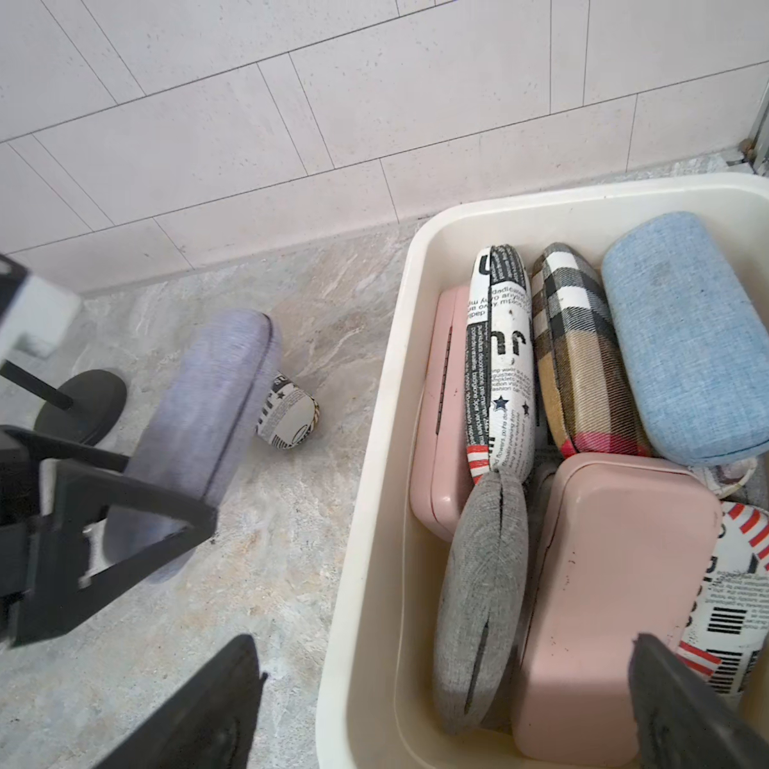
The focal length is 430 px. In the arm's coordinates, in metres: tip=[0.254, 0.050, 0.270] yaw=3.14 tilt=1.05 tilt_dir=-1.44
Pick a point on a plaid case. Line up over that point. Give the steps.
Plaid case: at (582, 380)
Where the gripper would land: (504, 685)
Offset right in the image: about 0.056 m
Offset up in the image: about 0.127 m
Image right, in the arm's axes = (cos(yaw), sin(yaw)) = (cos(3.14), sin(3.14)) = (-1.000, 0.002)
Image up, in the arm's axes = (-sin(yaw), cos(yaw)) = (-0.002, -1.000)
Move = offset right * image right + offset up * image up = 0.056 * (-1.000, 0.002) + 0.127 * (-0.002, -1.000) = (-0.056, -0.127) m
Goal = tip + move = (0.254, 0.050) + (-0.056, -0.127) = (0.198, -0.077) m
Distance to move = sqrt((-0.056)^2 + (-0.127)^2) = 0.139 m
Already lined up (within 0.02 m)? 0.139 >= 0.02, so no
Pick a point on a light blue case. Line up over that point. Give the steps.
Light blue case: at (715, 396)
Where the gripper would land: (504, 685)
Offset right in the image: about 0.108 m
Offset up in the image: about 0.100 m
Image right, in the arm's axes = (cos(yaw), sin(yaw)) = (cos(3.14), sin(3.14)) = (-1.000, 0.002)
Image up, in the arm's axes = (-sin(yaw), cos(yaw)) = (-0.002, -1.000)
Move = offset right * image right + offset up * image up = 0.108 * (-1.000, 0.002) + 0.100 * (-0.002, -1.000) = (-0.108, -0.100) m
Goal = tip + move = (0.254, 0.050) + (-0.108, -0.100) = (0.146, -0.050) m
Distance to move = sqrt((-0.108)^2 + (-0.100)^2) = 0.147 m
Already lined up (within 0.02 m)? 0.147 >= 0.02, so no
